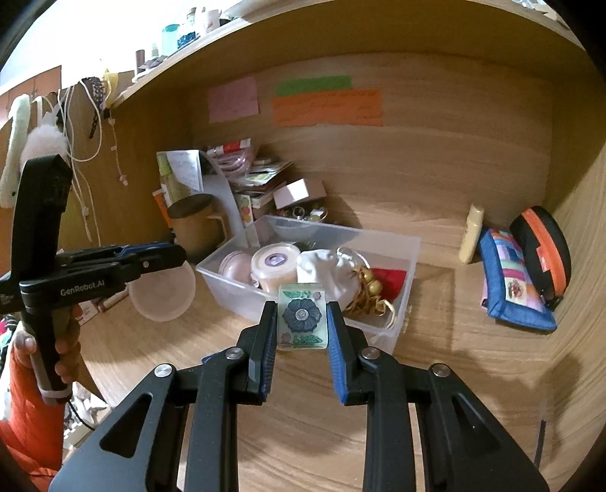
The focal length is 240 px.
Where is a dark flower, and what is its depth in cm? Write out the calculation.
Position in the image: (302, 315)
Endpoints: (282, 316), (321, 314)
Size in pixels = √((321 - 282)² + (316 - 314)²) = 39 px
True size ≈ 2.0 cm
Distance = focal length · true size / size in pixels = 240 · 2.0 / 39 = 12.3 cm
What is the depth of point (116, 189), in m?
0.367
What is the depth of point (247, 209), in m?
0.417
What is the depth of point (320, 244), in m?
0.377
